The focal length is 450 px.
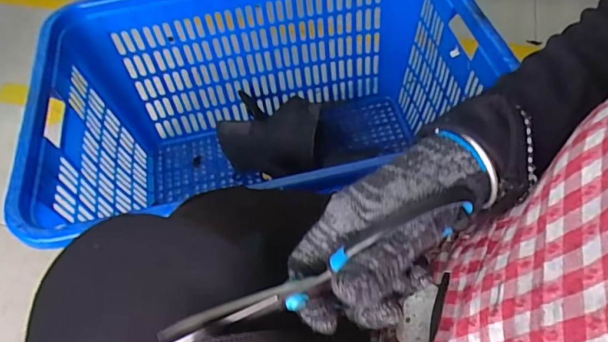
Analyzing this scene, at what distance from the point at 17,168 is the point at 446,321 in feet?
1.936

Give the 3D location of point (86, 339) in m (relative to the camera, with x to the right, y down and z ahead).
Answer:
(-0.139, 0.108, 0.288)

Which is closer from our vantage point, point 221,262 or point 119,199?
point 221,262

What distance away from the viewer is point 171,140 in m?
1.111

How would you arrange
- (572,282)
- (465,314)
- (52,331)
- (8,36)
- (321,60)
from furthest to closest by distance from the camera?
1. (8,36)
2. (321,60)
3. (52,331)
4. (465,314)
5. (572,282)

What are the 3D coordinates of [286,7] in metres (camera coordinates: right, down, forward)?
(-0.037, -0.334, 0.922)

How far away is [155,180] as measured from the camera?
3.498ft

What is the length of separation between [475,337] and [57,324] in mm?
253

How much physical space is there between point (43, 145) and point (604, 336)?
0.729 metres

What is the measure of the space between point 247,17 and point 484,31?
18.34 inches

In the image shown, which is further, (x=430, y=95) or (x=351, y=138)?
(x=351, y=138)

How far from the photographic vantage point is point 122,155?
3.193ft

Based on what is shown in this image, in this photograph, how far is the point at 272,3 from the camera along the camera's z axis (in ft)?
2.988

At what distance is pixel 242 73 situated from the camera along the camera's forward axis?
1.037m

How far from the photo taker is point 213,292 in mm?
288

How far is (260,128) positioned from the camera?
95.0cm

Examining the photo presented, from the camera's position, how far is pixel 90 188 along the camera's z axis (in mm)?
794

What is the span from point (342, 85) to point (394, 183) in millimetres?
866

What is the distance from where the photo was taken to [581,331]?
16.0 cm

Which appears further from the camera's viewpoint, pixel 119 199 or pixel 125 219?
pixel 119 199

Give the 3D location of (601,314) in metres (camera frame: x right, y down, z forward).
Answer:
(0.101, 0.049, 0.154)

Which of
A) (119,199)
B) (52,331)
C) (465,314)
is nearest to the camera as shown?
(465,314)

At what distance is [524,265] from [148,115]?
984mm
